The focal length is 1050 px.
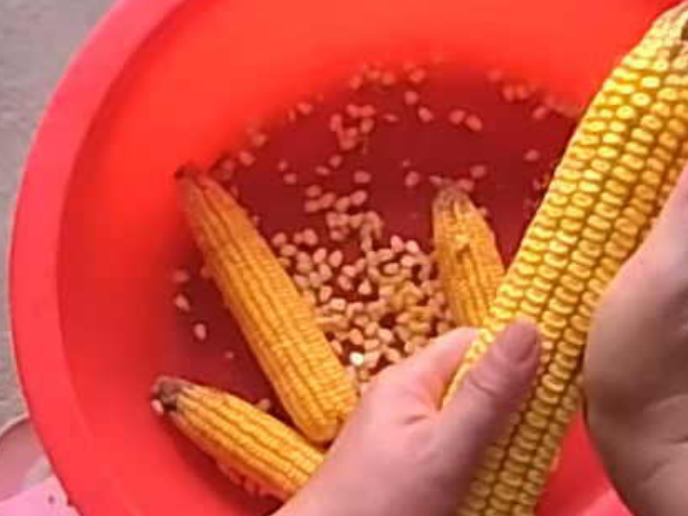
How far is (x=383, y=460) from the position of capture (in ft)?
1.172

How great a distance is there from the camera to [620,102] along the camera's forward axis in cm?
37.2

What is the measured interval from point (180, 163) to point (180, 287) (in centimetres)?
9.1

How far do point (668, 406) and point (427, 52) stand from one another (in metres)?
0.527

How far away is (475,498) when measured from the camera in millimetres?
368

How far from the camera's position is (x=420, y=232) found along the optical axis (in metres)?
0.799

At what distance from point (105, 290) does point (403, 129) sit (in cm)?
25.8

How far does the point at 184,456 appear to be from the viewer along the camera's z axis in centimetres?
74.5

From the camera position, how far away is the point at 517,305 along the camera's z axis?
0.376 m

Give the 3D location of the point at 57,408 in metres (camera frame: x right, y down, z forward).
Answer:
(-0.178, 0.094, 0.648)

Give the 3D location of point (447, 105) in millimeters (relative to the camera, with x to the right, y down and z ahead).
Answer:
(79, -114, 820)

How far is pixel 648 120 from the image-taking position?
36.6 cm

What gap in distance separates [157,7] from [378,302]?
0.256 meters

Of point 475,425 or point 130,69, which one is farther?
point 130,69

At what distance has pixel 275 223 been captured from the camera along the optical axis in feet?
2.648

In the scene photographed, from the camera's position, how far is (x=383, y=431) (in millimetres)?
367

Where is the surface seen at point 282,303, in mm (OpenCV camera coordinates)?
(-44, 34, 755)

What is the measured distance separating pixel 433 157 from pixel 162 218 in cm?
21.0

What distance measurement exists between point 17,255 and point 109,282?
0.076m
